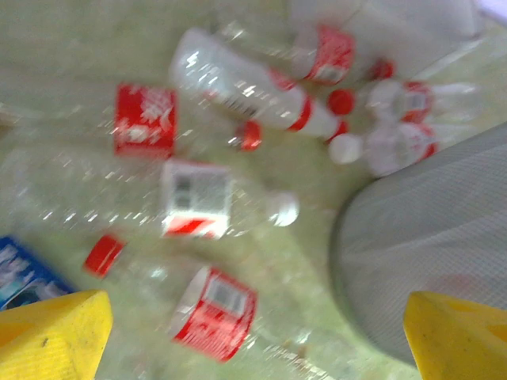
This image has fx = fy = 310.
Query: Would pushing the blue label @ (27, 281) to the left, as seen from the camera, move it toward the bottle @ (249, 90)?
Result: no
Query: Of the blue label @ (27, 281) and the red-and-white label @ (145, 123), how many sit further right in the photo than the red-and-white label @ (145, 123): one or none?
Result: none
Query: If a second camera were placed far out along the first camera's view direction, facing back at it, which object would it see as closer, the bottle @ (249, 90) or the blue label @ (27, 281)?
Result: the bottle
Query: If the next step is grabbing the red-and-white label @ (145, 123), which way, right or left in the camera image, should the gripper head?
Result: left
